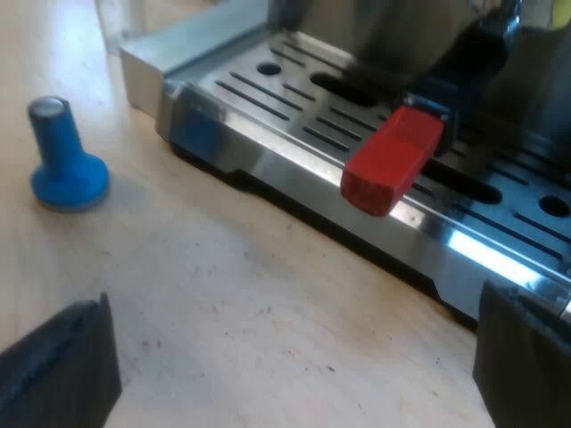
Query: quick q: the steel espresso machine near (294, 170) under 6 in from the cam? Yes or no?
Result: no
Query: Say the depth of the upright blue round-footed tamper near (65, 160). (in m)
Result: Around 0.36 m.
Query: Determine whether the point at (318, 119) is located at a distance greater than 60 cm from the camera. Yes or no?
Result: no
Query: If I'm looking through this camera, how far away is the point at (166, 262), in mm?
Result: It's about 349 mm away.
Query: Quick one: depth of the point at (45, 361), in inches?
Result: The point at (45, 361) sits about 3 in away.
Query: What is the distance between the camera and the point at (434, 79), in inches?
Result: About 9 in.
